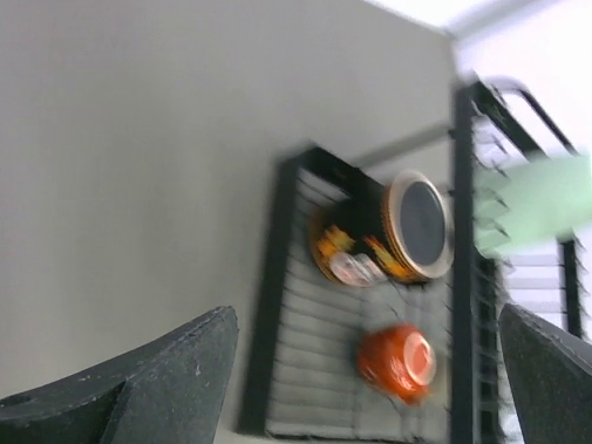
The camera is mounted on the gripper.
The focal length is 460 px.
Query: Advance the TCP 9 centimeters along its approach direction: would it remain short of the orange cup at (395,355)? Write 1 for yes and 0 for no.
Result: 1
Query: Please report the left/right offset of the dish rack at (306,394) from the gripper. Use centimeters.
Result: 6 centimeters to the left
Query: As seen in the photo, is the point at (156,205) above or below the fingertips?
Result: above
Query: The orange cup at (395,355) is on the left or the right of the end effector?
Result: right
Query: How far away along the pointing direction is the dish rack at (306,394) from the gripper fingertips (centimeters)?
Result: approximately 11 centimeters
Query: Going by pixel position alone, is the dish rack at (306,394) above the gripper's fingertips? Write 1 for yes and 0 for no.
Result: 0
